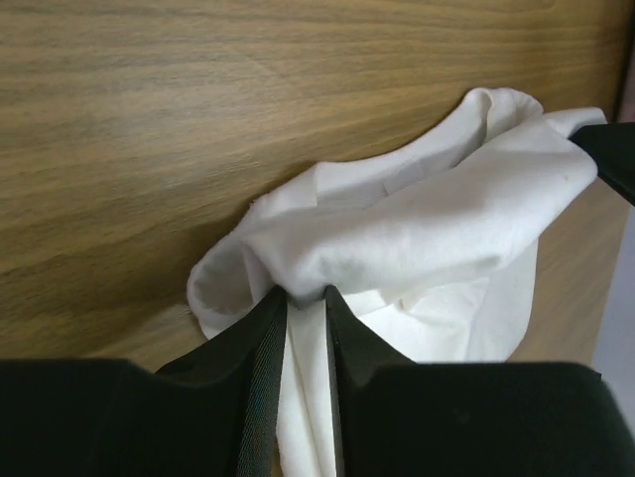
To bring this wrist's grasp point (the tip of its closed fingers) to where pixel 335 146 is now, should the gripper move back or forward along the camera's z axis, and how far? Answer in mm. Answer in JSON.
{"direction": "forward", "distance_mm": 30}

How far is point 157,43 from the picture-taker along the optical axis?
0.399 feet

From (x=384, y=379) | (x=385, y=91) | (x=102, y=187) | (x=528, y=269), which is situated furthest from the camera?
(x=528, y=269)

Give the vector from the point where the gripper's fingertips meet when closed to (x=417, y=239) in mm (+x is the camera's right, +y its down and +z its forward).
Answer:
(45, -20, 6)

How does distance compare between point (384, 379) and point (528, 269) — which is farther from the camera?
point (528, 269)

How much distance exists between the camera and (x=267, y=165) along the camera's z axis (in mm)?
159

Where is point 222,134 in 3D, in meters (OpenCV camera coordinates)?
(-0.036, -0.040, 0.143)

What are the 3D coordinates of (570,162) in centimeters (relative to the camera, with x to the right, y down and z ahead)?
(12.9, -4.2, 19.9)

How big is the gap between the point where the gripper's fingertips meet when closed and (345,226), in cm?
3.0

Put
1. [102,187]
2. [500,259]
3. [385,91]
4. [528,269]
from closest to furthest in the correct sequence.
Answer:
[102,187] < [500,259] < [385,91] < [528,269]

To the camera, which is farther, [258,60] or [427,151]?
[427,151]

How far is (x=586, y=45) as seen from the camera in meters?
0.323

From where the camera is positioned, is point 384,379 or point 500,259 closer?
point 384,379

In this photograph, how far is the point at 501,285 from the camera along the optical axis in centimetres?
28.5

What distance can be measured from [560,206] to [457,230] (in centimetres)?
6.5

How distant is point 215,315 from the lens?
152mm

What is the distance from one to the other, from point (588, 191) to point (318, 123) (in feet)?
1.298

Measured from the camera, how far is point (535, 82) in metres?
0.284

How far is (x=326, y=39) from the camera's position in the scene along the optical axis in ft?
0.527

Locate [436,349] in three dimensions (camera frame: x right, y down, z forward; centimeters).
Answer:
(7.0, 6.4, 23.5)

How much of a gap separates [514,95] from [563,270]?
278 mm

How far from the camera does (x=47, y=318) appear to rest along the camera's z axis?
12.2 centimetres

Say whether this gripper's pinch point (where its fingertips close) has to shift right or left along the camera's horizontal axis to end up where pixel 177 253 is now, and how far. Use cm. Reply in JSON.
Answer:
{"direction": "left", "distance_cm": 4.7}

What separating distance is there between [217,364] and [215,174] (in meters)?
0.089

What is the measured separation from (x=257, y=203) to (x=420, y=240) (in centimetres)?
6.7

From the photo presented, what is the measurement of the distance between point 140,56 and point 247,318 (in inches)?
3.44

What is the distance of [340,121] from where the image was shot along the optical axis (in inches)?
6.97
